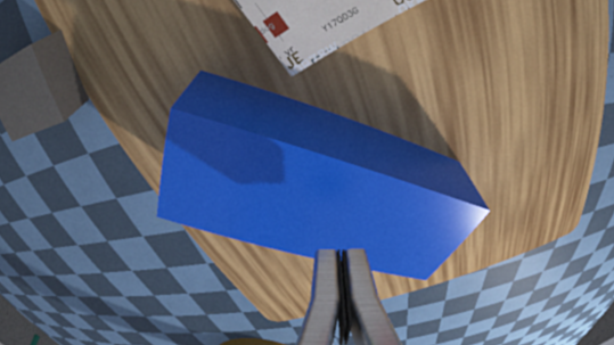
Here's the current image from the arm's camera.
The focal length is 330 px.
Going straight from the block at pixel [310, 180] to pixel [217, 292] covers 170mm.
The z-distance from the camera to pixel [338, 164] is 125mm.
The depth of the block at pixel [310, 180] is 130mm.
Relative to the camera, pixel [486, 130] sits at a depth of 164mm.
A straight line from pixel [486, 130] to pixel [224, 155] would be 139mm long.
